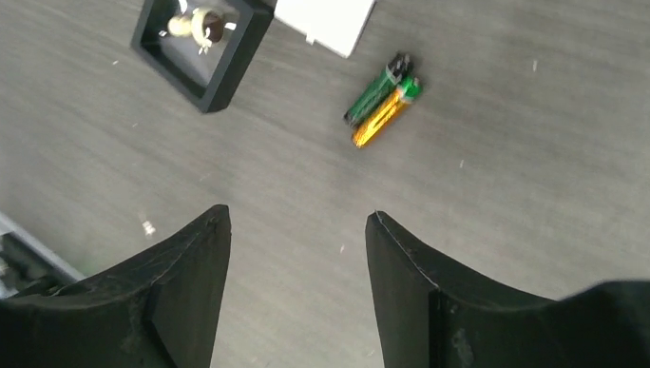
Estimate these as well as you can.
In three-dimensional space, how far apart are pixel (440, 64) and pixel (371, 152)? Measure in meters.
0.056 meters

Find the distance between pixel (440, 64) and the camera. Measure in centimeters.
19.2 centimeters

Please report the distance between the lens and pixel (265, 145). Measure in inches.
9.8 inches

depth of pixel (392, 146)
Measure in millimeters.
214 millimeters

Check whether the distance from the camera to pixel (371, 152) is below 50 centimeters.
yes

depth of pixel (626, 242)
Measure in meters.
0.182 meters

